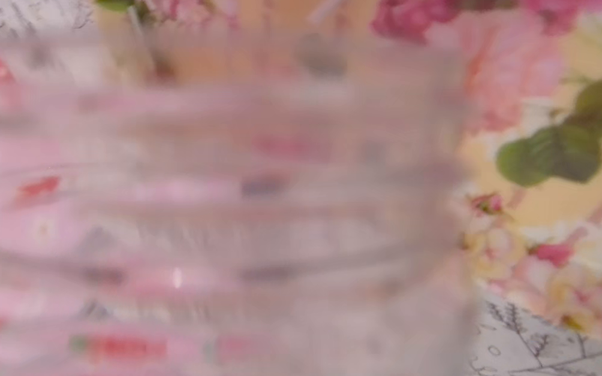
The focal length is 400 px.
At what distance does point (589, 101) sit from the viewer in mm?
108

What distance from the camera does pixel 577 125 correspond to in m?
0.113

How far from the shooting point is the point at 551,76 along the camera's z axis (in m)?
0.107

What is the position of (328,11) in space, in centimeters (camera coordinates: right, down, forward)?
(0.6, -4.5, 11.9)

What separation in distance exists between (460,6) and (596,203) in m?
0.058

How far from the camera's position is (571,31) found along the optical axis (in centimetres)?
10.0

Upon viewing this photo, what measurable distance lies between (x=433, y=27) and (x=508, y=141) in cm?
3.4

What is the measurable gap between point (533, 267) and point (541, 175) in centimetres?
3.7

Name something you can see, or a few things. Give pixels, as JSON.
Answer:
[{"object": "clear held jar", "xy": [178, 209]}]

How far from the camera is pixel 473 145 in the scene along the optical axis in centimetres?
12.9

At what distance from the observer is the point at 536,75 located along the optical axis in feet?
0.356

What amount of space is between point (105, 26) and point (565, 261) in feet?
0.642

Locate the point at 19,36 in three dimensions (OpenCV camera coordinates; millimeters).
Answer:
(-202, -106, 253)

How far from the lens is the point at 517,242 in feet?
0.478

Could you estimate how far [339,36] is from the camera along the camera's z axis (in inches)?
4.86
